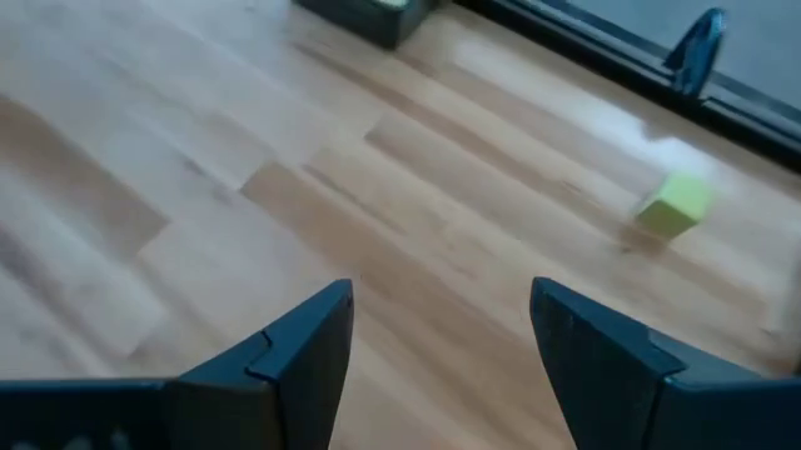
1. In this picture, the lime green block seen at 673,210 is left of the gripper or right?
right
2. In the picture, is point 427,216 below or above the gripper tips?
above
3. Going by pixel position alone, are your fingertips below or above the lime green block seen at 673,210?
below
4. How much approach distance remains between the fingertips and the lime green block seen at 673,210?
16.6 centimeters
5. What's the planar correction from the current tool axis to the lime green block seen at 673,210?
16.9 centimeters to the right, 3.1 centimeters down
